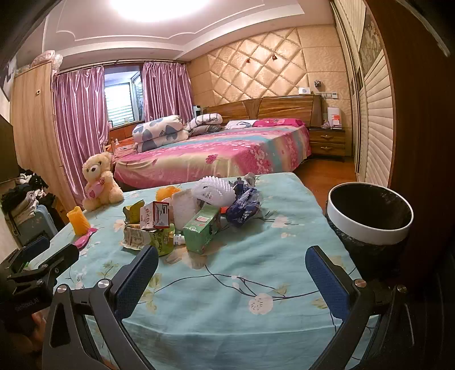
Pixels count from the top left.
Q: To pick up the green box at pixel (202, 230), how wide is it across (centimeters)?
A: Roughly 4.6 centimeters
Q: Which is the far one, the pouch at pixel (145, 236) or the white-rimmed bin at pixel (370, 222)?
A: The white-rimmed bin
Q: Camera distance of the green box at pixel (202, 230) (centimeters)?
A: Roughly 25.6 centimeters
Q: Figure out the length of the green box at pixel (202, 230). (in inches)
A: Roughly 3.4 inches
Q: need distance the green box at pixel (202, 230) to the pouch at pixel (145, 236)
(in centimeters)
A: Roughly 11.4 centimeters
